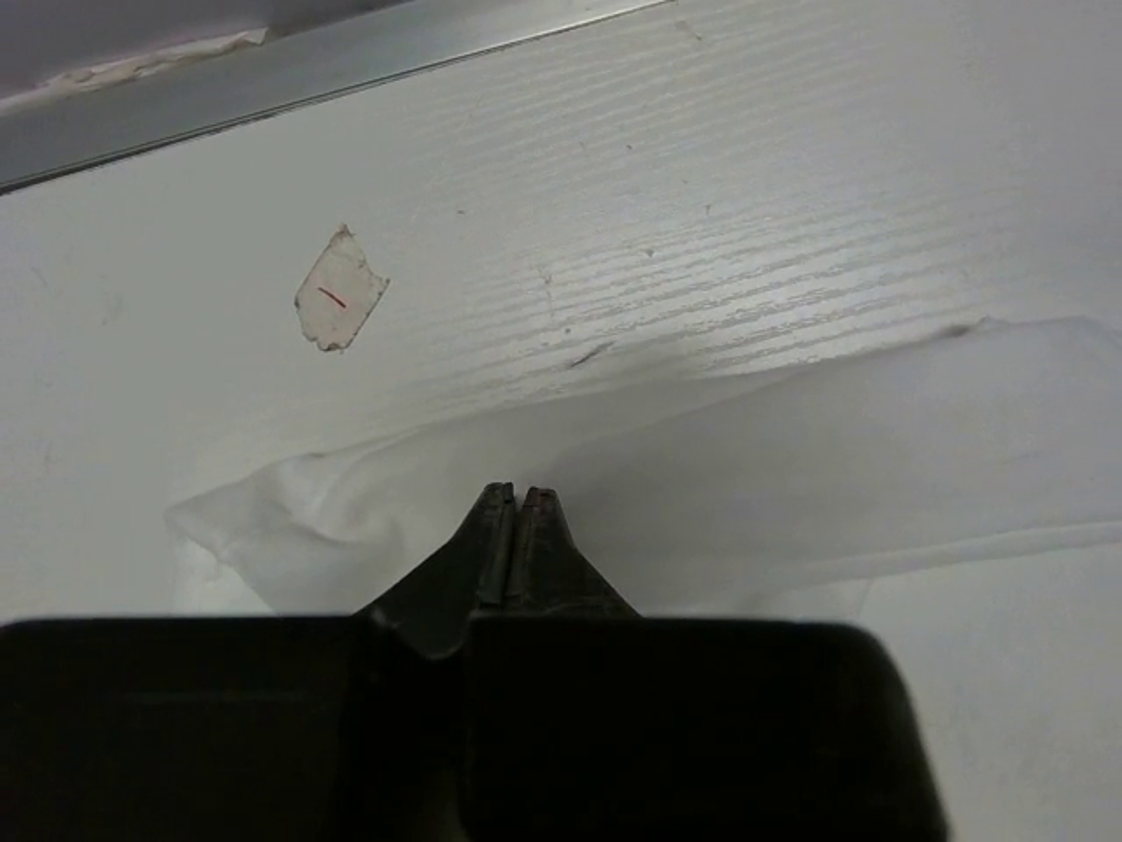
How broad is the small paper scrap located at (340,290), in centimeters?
I'd estimate 2 centimeters.
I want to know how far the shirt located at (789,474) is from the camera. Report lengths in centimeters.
17 centimeters or so.
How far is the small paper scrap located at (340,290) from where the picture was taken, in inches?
Somewhere near 7 inches.
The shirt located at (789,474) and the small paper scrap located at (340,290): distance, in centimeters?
Estimated: 13 centimeters.
